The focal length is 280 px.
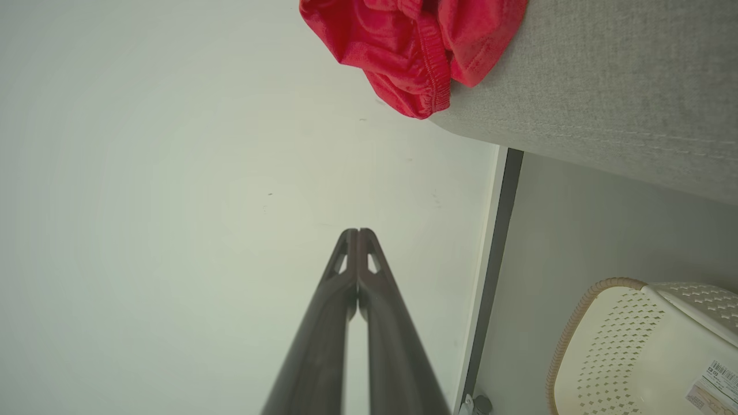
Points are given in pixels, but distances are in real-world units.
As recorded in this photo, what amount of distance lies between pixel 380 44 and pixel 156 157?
21.13 inches

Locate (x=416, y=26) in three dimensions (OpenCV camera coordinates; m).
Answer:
(0.035, -0.153, 0.206)

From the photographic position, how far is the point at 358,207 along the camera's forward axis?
0.640 m

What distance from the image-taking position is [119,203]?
564 millimetres

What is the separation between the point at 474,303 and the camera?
799mm

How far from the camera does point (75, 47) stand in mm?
439

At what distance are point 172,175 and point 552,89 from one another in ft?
2.121

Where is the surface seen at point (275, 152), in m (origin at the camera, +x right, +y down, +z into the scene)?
(-0.192, -0.157, 0.567)

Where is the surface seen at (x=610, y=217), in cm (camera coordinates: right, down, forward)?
(39.5, -1.9, 44.3)

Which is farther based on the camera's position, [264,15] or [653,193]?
[264,15]

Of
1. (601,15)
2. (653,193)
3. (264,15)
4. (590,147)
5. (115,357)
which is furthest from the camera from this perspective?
(115,357)

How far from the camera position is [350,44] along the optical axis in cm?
22.5

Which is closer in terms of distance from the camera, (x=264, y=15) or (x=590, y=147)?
(x=590, y=147)

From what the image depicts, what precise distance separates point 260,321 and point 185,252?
0.261 m

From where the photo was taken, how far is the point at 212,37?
46.8 cm

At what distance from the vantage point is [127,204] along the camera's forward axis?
0.567m

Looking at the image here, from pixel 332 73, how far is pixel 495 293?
697 mm

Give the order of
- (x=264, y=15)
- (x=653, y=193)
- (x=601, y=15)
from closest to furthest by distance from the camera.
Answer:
(x=601, y=15) < (x=653, y=193) < (x=264, y=15)

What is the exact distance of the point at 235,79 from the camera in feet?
1.647

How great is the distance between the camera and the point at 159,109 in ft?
1.655

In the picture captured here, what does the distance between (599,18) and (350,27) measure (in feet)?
0.555

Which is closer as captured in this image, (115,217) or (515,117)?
(515,117)

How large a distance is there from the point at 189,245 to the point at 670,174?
75.1 cm
